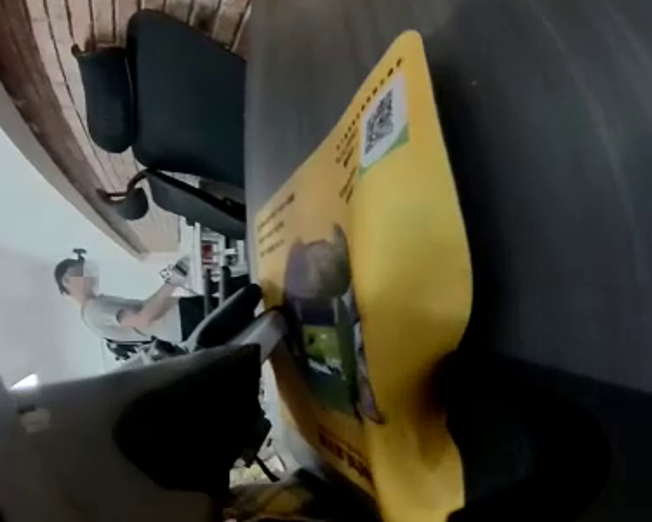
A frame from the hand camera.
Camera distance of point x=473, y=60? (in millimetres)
74mm.
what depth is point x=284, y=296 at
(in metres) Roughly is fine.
0.26m.
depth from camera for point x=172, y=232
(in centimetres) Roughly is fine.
247cm.
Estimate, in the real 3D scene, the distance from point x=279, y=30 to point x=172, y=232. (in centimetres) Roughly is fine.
266cm.
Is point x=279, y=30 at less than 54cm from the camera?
Yes.
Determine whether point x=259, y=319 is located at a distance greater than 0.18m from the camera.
Yes.
